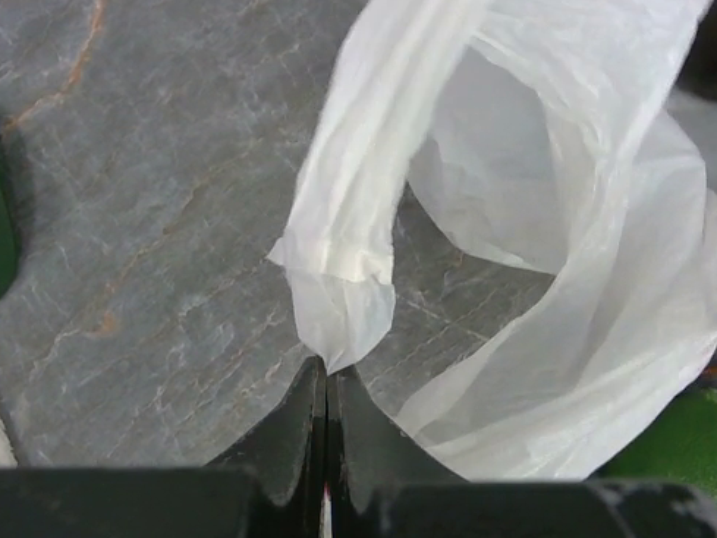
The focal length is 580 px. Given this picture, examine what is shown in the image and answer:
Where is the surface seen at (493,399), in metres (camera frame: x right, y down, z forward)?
(0.041, 0.040, 0.174)

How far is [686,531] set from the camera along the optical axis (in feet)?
0.104

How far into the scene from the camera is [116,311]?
1.139 feet

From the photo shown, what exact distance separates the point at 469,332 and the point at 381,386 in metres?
0.058

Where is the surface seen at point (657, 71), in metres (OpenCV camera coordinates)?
(0.084, -0.056, 0.167)

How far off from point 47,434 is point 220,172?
19.5cm

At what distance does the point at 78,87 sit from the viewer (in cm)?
36.7

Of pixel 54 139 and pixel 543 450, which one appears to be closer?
pixel 543 450

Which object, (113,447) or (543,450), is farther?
(113,447)

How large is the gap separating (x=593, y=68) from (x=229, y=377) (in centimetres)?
25.1

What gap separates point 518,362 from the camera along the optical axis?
6.95 inches

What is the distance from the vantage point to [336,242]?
140 millimetres

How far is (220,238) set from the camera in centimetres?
34.6

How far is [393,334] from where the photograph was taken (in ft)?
1.078

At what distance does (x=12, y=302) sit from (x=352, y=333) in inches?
12.24

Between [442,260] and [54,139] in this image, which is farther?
[54,139]

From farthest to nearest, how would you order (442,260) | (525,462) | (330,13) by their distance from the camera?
1. (330,13)
2. (442,260)
3. (525,462)

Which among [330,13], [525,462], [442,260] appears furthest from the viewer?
[330,13]

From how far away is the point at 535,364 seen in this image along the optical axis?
0.175 metres

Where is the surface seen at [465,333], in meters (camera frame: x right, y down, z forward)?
(0.060, 0.037, 0.325)

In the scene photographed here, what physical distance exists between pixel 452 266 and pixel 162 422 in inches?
7.70

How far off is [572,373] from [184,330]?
0.238 meters

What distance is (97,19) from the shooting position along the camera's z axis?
1.217 feet
